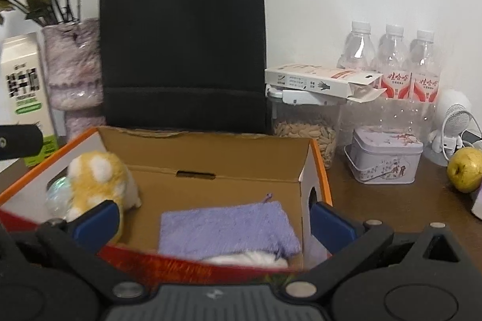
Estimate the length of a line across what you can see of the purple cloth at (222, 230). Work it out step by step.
Real span ≈ 14.0 cm
Edges: (160, 232), (293, 229)
Span in pixels = √((293 - 160)² + (232 - 229)²) = 133 px
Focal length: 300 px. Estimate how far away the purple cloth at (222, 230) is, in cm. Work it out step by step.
Depth = focal length · real span / span in pixels = 300 · 14.0 / 133 = 31.6 cm
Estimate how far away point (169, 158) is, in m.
0.426
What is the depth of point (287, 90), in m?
0.380
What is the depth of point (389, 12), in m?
0.404
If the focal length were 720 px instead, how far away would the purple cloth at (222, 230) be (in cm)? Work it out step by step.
Depth = focal length · real span / span in pixels = 720 · 14.0 / 133 = 75.8 cm
